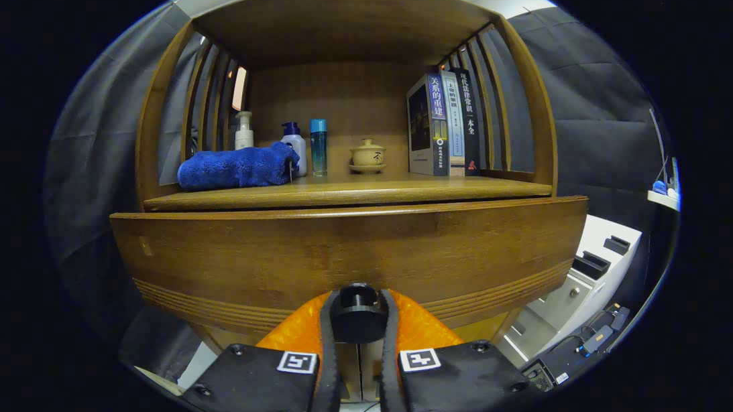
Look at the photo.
the slim blue bottle located at x=318, y=147 camera range (cm): 45
depth diff the lidded tea cup located at x=367, y=155 - the spot at pixel x=316, y=207 (cm): 27
the spot at pixel x=343, y=45 z-depth (cm): 38
the rolled blue towel located at x=237, y=167 camera distance (cm): 24
the spot at pixel x=202, y=184 z-depth (cm): 24
larger camera distance the spot at pixel x=367, y=194 or the pump bottle located at x=244, y=130: pump bottle located at x=244, y=130
the spot at pixel x=515, y=187 distance to camera (cm): 21
the spot at pixel x=218, y=96 depth estimate (cm): 31
